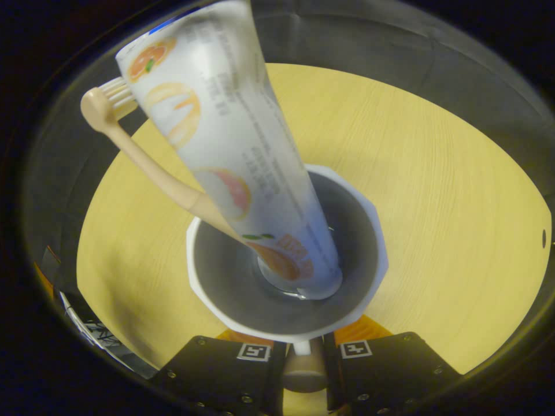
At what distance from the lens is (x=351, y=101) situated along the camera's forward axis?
19.5 cm

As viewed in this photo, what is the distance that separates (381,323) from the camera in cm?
11.5

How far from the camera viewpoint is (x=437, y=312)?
0.333ft

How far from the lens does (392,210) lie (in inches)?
5.77

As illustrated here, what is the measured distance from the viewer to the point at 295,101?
0.678 ft

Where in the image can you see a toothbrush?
(148, 164)

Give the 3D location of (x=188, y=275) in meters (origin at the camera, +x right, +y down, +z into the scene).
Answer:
(-0.093, 0.076, 0.161)

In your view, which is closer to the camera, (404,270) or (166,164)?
(404,270)

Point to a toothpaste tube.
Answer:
(232, 150)

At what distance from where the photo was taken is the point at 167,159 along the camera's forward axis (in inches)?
8.35

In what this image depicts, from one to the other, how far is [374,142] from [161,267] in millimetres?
285

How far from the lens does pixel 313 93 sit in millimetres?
209

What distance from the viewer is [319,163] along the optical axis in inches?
6.80

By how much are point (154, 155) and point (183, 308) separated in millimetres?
233

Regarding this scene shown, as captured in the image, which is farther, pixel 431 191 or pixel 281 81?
pixel 281 81

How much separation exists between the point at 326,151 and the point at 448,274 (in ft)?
0.641

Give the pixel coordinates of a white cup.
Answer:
[286,263]

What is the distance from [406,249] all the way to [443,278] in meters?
0.062

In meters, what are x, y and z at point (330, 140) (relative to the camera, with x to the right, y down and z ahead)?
(0.054, -0.082, 0.180)

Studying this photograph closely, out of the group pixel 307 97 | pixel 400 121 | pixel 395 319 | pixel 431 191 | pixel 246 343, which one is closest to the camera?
pixel 246 343

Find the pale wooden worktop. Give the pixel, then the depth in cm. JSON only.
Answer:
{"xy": [451, 202], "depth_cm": 13.4}
